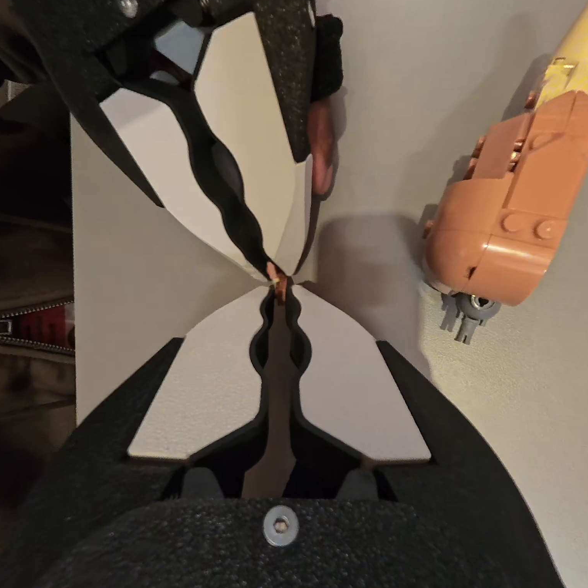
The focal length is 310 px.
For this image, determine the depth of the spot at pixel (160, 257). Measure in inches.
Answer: 7.3 inches.
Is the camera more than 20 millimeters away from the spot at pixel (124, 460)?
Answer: Yes.
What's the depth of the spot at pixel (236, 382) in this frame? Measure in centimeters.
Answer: 7.9 centimeters.
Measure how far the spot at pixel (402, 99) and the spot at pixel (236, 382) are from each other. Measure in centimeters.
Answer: 15.0 centimeters.
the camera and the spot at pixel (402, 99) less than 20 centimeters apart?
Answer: Yes.
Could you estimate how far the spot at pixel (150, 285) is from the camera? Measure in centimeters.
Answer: 18.7 centimeters.
